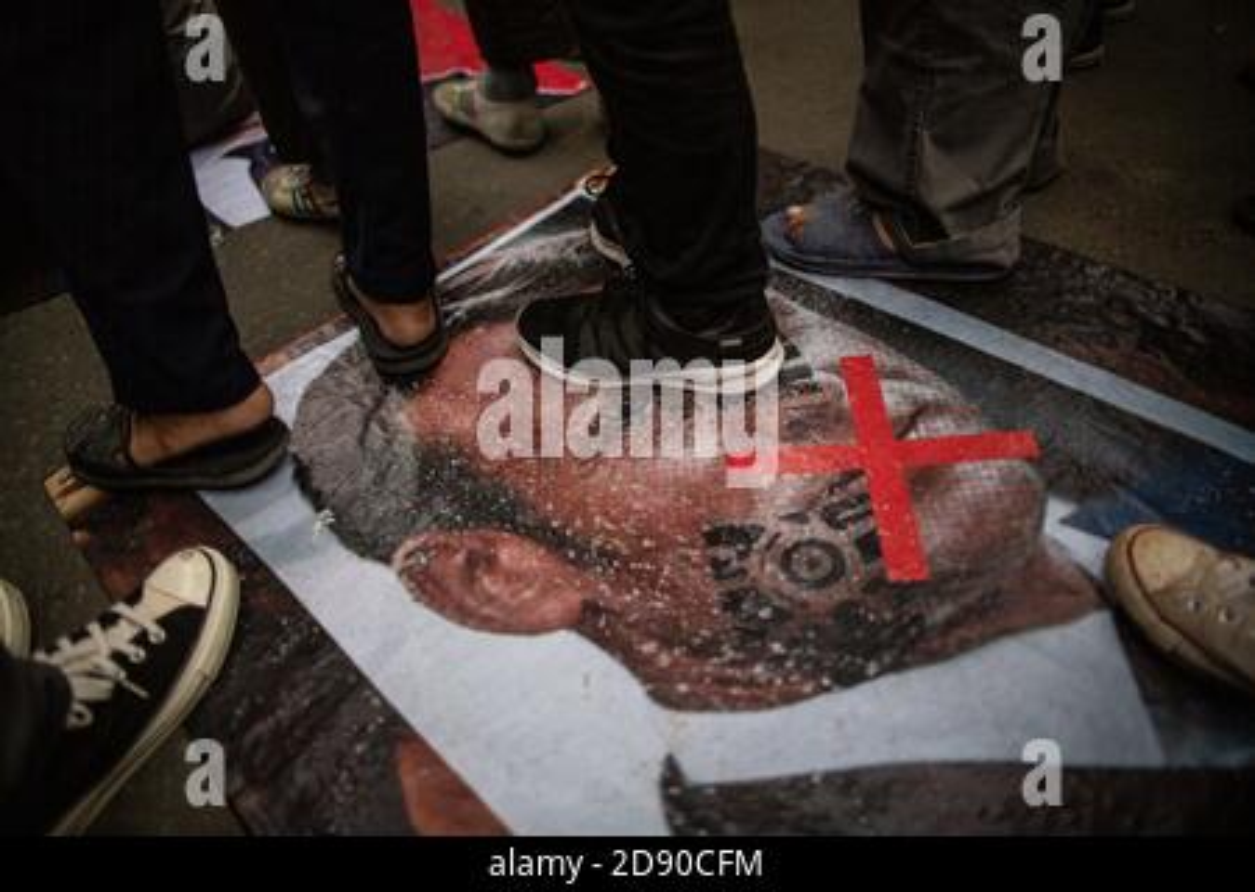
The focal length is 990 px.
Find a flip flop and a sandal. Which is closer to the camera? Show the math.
Flip flop: pixel (177, 472), depth ≈ 98.5 cm
Sandal: pixel (854, 243), depth ≈ 118.0 cm
Depths: 98.5 < 118.0
Answer: flip flop
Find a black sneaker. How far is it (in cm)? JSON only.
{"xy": [135, 681], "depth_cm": 81.6}
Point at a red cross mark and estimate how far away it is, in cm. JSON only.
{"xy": [893, 464], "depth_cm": 97.9}
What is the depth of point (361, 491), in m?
1.001
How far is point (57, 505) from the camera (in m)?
1.002
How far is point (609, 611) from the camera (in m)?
0.891
